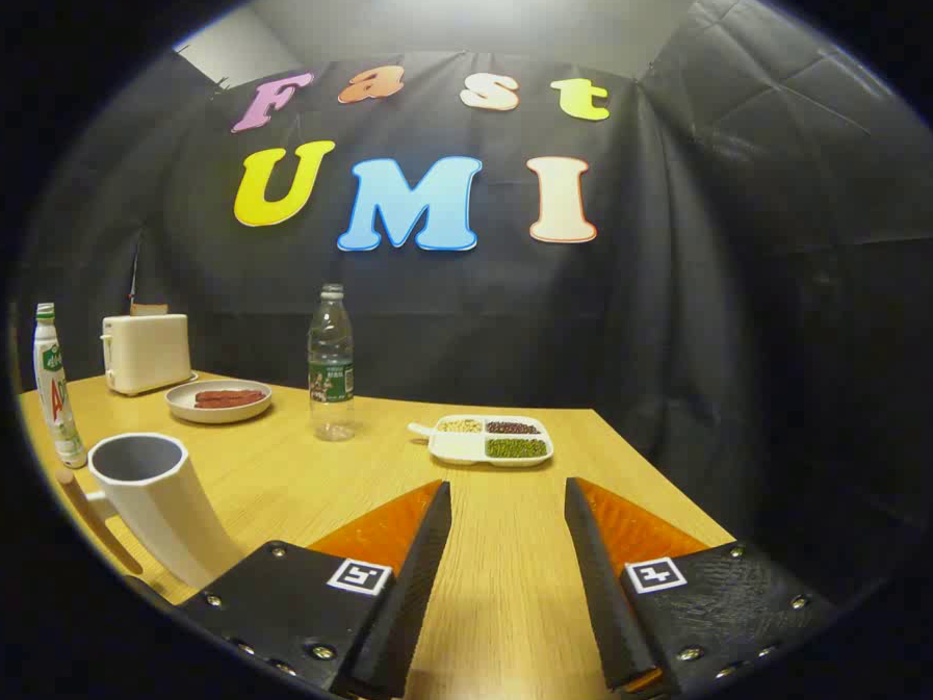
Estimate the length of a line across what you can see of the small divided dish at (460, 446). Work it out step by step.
Actual span ≈ 15.4 cm
Edge pixels: (428, 438), (551, 441)
Span in pixels = √((551 − 428)² + (441 − 438)²) = 123 px
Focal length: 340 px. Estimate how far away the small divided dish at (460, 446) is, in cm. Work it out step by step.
Distance from the camera = focal length × actual span / span in pixels = 340 × 15.4 / 123 = 42.6 cm
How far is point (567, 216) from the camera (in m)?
0.760
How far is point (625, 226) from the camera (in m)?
0.747
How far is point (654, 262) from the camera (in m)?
0.704
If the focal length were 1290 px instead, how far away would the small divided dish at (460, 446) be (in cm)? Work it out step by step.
Distance from the camera = focal length × actual span / span in pixels = 1290 × 15.4 / 123 = 161.5 cm
